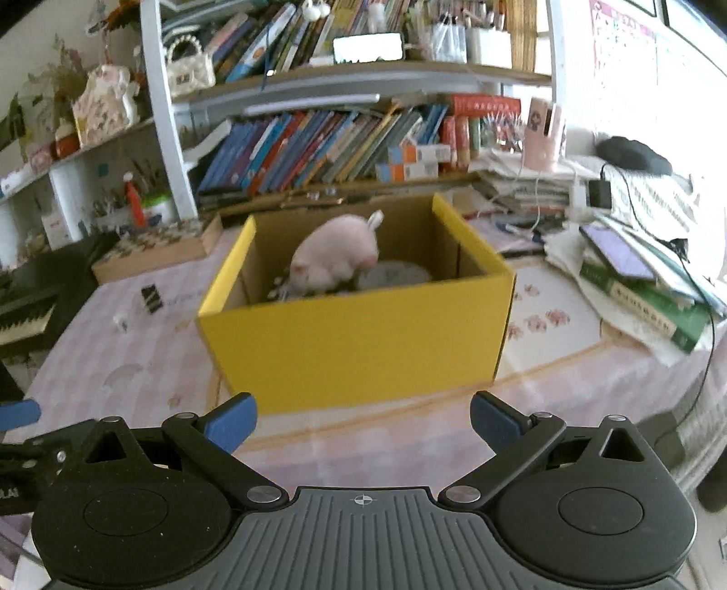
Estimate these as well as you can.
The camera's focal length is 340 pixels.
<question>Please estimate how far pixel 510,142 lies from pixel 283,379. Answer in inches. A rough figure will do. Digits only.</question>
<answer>32</answer>
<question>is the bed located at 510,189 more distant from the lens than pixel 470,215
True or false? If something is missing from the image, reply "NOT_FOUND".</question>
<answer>NOT_FOUND</answer>
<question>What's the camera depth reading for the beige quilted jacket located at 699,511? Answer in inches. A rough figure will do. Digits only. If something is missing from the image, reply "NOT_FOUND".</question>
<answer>NOT_FOUND</answer>
